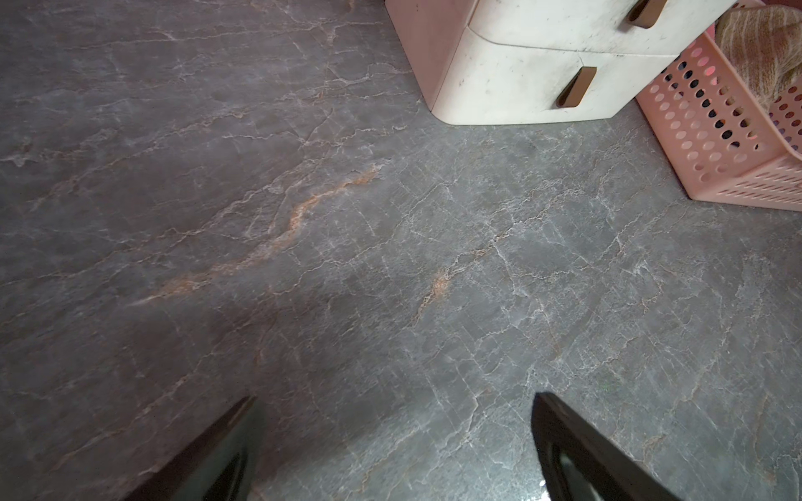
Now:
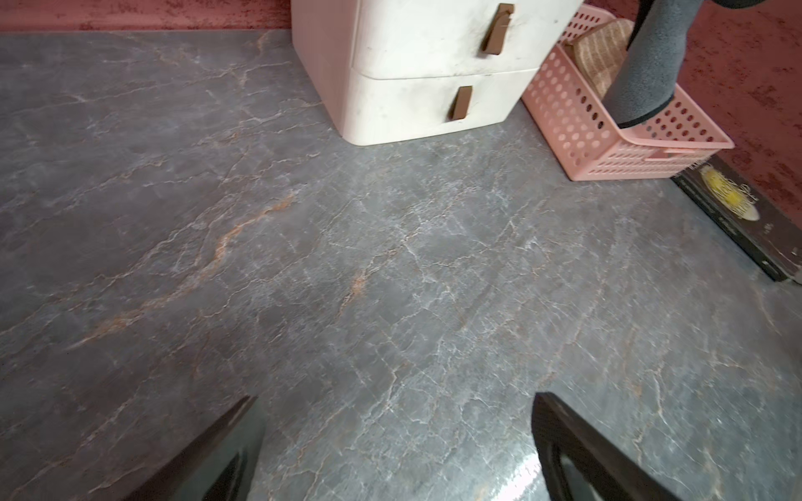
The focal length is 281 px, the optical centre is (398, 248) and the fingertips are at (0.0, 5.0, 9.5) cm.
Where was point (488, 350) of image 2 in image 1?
[586, 391]
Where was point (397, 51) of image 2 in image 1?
[531, 9]
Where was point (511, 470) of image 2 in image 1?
out of view
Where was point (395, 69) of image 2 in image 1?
[520, 33]
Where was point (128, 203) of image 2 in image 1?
[205, 154]
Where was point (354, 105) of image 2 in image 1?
[458, 73]
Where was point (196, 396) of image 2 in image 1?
[258, 385]
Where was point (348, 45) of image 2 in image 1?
[466, 1]
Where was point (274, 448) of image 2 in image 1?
[337, 464]
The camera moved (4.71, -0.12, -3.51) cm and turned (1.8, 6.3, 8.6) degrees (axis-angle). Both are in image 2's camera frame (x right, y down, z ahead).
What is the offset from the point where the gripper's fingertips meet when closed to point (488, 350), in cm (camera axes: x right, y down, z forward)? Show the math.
In image 1: (586, 391)
Lens distortion: small
With the camera's turn undone = (586, 391) rotated by (-1.8, -6.3, -8.6) degrees = (565, 366)
Shift in x = 565 - 488 = 77 px
Pixels from centre = 565 - 398 = 167 px
Depth = (focal length * move right - pixels from centre * move ahead) / shift = (281 * 4.71 - 167 * (-3.51)) / 77 = (1323.51 - (-586.17)) / 77 = 1909.68 / 77 = 24.8 cm
Right of the camera: about 8.0 cm
Down from the camera: about 8.4 cm
Offset = (right, down, depth) - fingertips = (8.0, 8.4, 24.8) - (0.0, 5.0, 9.5) = (8.0, 3.4, 15.3) cm
Would the fingertips close on that exact spot? no
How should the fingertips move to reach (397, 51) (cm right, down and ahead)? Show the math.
In image 1: (531, 9)
Lens distortion: small
With the camera's turn undone = (531, 9) rotated by (-1.8, -6.3, -8.6) degrees = (459, 18)
Shift in x = 459 - 397 = 62 px
Pixels from centre = 459 - 398 = 61 px
Depth = (focal length * move right - pixels from centre * move ahead) / shift = (281 * 4.71 - 61 * (-3.51)) / 62 = (1323.51 - (-214.11)) / 62 = 1537.62 / 62 = 24.8 cm
Right of the camera: about 0.0 cm
Down from the camera: about -16.3 cm
Offset = (right, down, depth) - fingertips = (0.0, -16.3, 24.8) - (0.0, 5.0, 9.5) = (0.0, -21.3, 15.3) cm
Would the fingertips close on that exact spot? no
